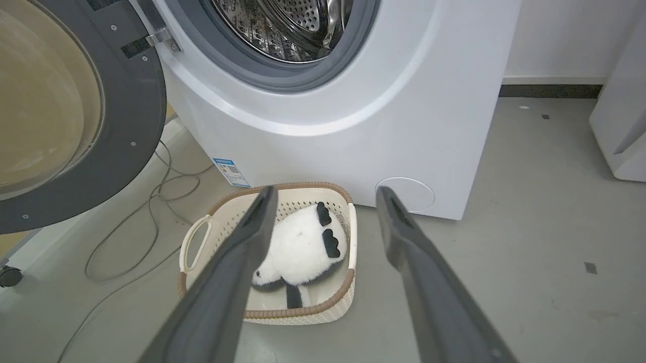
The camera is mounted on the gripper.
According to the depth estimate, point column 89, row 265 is 69.6 centimetres from the camera.
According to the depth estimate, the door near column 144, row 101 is 42.9 centimetres from the camera.
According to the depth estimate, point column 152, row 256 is 66.6 centimetres from the camera.
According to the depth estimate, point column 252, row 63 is 44.3 centimetres from the camera.
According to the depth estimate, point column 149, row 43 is 40.2 centimetres from the camera.
